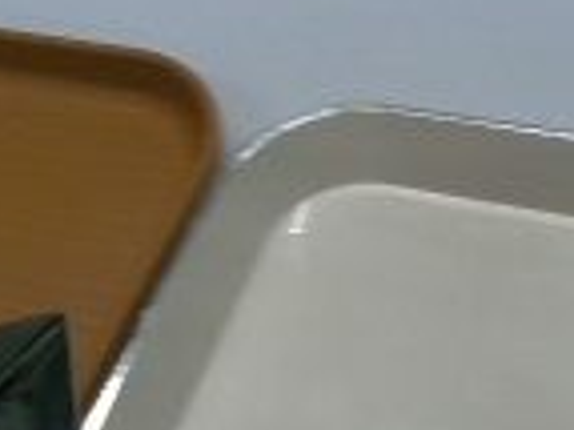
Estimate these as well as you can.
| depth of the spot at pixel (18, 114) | 23 cm. |
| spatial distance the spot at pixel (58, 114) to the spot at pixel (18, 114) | 1 cm. |
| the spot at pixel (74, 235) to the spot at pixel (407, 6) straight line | 11 cm. |
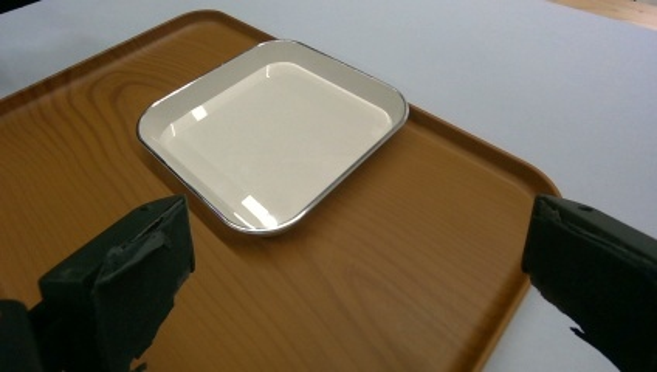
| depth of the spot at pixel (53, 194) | 22 cm. |
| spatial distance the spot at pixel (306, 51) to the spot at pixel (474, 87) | 14 cm. |
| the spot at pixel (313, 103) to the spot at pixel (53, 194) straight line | 19 cm. |
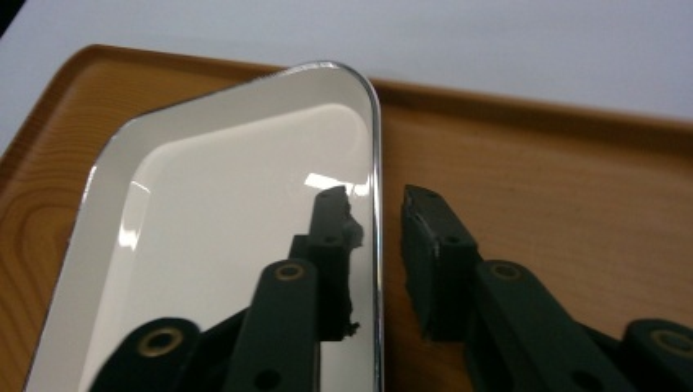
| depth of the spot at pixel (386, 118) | 14 cm. |
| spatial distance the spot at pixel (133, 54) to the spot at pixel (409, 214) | 22 cm. |
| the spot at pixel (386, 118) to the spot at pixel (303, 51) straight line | 7 cm. |
